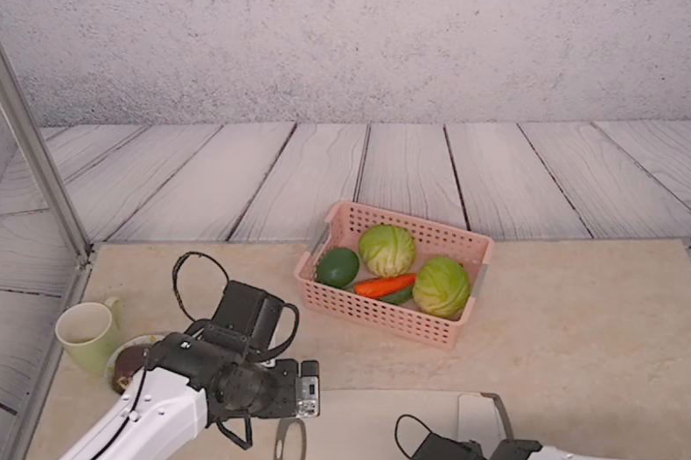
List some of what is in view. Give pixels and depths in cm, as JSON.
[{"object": "green avocado", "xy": [337, 266], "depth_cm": 114.4}, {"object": "pink plastic basket", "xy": [347, 222], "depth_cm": 122.1}, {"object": "orange carrot", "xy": [373, 289], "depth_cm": 112.9}]
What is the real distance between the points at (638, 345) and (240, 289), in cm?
72.0
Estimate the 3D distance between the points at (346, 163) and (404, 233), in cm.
15.7
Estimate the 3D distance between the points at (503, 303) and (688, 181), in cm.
39.2
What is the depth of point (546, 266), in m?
1.207
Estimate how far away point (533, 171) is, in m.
1.147
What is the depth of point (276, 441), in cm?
97.1
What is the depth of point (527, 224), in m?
1.245
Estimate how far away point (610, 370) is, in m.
1.058
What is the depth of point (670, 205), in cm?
121.9
